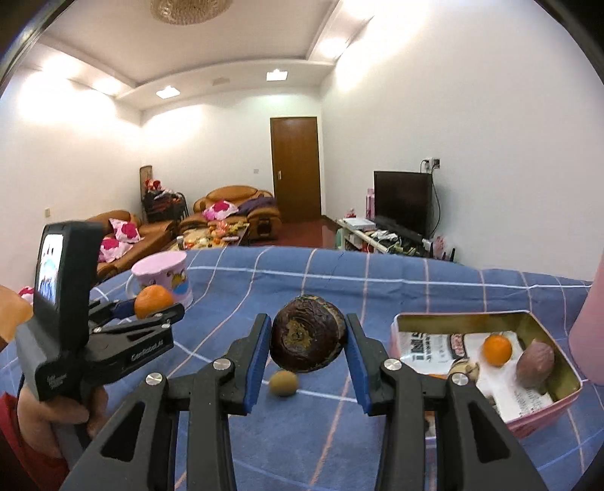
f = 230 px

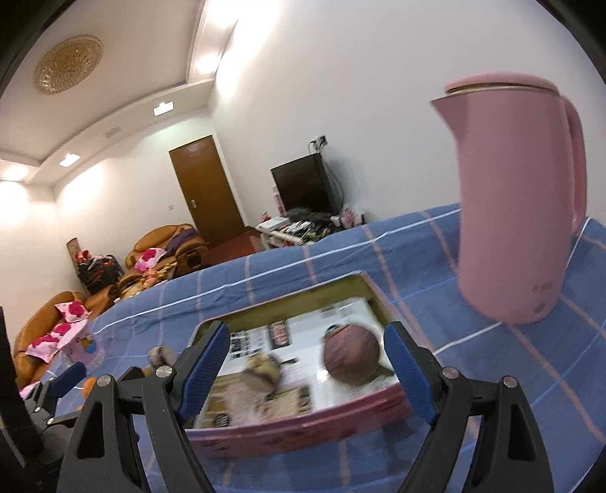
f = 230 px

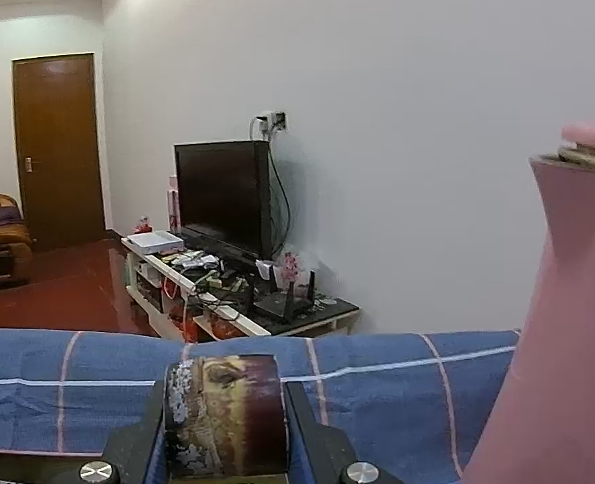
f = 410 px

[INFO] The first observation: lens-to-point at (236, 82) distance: 3.08 m
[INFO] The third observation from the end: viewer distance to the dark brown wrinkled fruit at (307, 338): 0.10 m
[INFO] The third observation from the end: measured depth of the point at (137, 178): 3.39 m
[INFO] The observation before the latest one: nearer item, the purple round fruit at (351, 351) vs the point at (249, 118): the purple round fruit at (351, 351)
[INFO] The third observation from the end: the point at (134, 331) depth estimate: 0.13 m
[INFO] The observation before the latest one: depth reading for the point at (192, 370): 0.07 m
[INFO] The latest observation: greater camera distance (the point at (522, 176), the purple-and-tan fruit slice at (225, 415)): the point at (522, 176)
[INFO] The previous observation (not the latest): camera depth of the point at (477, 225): 0.17 m
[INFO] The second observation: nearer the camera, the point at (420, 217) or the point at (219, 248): the point at (420, 217)
